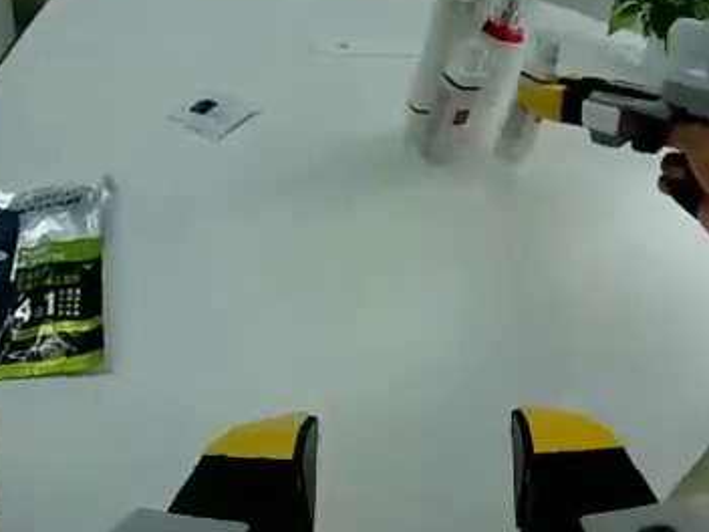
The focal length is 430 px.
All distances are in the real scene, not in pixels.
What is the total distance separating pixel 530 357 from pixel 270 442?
0.216 metres

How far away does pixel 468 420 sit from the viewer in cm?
22.9

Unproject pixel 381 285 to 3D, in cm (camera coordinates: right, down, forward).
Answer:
(1.8, 1.3, 28.1)

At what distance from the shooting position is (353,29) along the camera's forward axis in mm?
560

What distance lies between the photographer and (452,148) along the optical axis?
0.363 metres

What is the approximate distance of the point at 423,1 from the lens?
75.5cm

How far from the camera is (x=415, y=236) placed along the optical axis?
0.314 metres

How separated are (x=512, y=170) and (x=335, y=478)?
331 millimetres

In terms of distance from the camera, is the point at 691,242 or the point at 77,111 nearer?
the point at 77,111

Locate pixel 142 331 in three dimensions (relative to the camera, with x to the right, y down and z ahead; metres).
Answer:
(-0.125, 0.040, 0.226)

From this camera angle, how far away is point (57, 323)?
20.9 cm

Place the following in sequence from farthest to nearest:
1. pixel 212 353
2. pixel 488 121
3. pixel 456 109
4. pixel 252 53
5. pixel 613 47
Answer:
pixel 613 47 > pixel 252 53 > pixel 488 121 > pixel 456 109 > pixel 212 353

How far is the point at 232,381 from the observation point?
221mm

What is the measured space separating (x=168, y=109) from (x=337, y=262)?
23.4 cm

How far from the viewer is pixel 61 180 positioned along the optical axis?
0.282 metres

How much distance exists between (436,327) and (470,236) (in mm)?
94

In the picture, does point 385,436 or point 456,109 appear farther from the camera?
point 456,109

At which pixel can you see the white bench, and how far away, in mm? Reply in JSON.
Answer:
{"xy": [349, 236], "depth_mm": 303}
